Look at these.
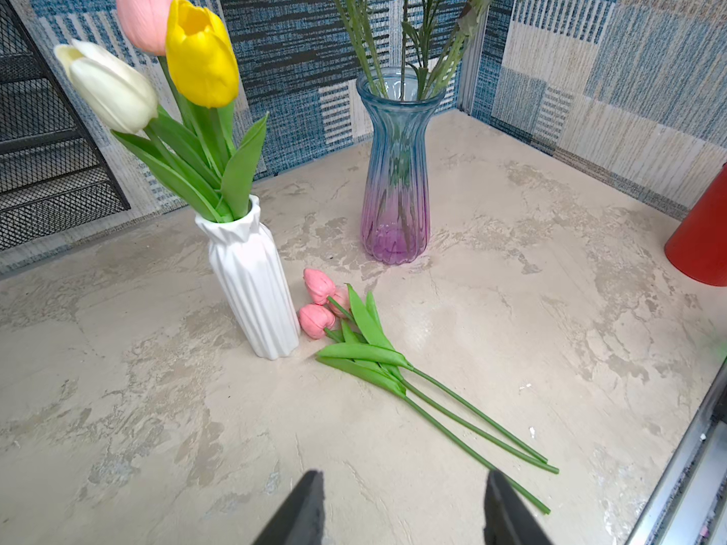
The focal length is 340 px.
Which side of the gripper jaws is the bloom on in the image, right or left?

Left

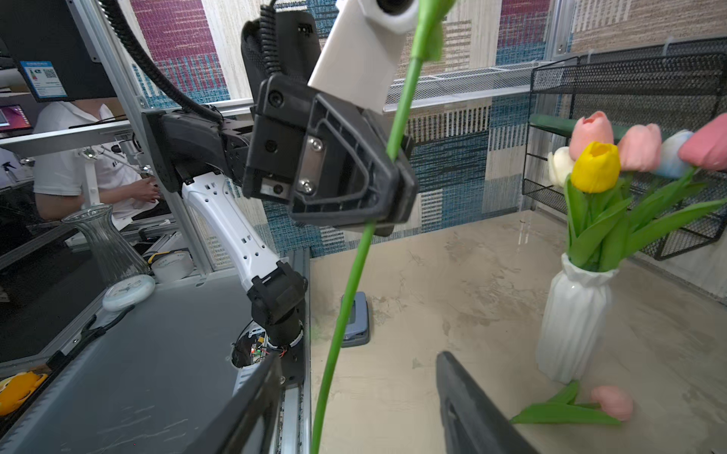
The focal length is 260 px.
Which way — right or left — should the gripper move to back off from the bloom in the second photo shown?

Left

